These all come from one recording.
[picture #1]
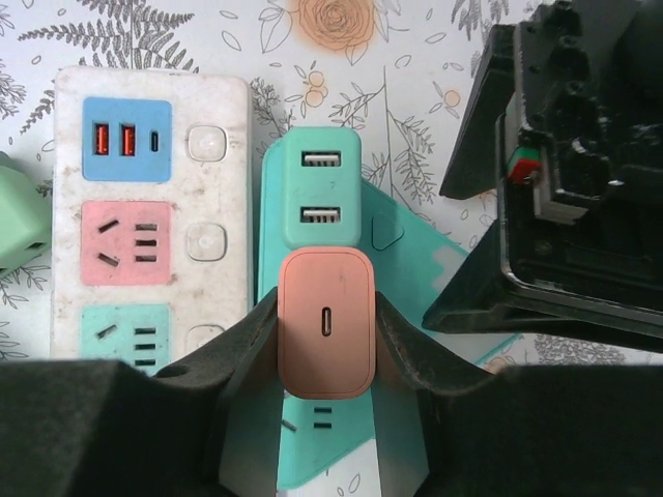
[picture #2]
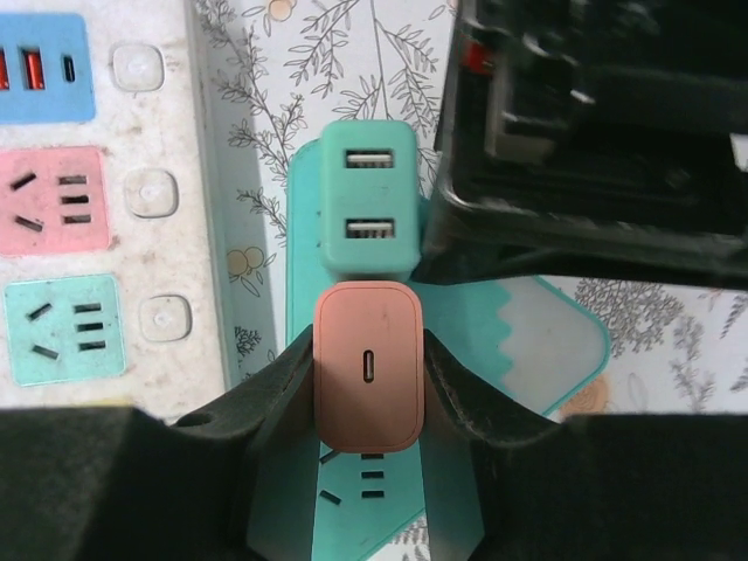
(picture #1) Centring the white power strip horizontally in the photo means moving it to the right.
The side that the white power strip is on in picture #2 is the left.
